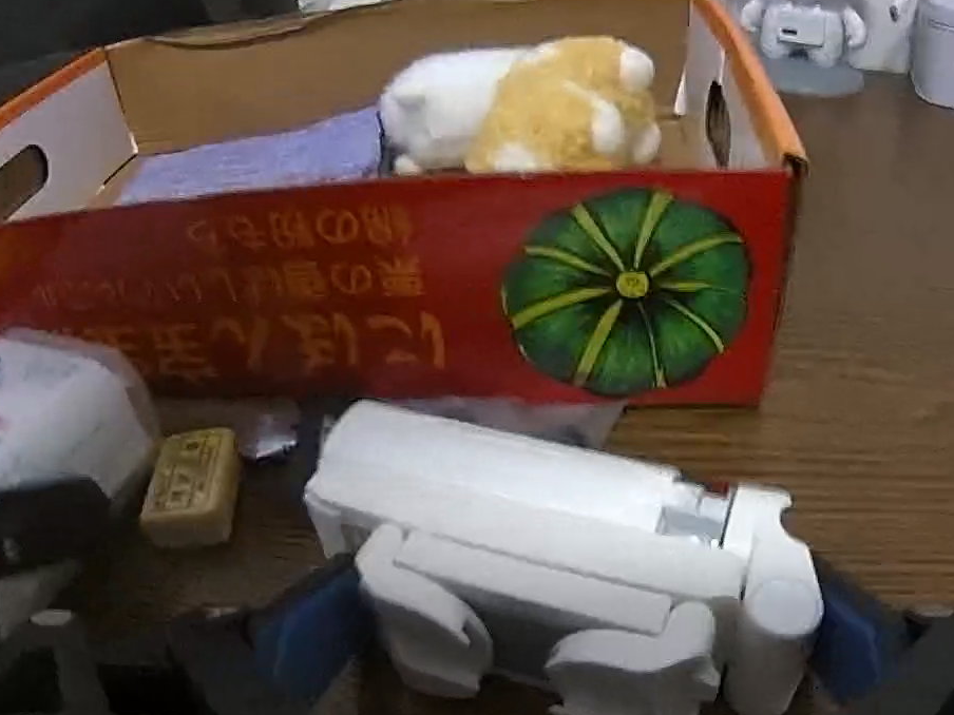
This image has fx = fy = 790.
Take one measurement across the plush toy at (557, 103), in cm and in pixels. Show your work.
True size ≈ 6.1 cm
Opposite edges: (489, 106), (654, 101)
Size in pixels = √((654 − 489)² + (106 − 101)²) = 165 px
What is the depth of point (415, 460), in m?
0.14
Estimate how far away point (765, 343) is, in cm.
19.2
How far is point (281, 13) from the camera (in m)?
0.48
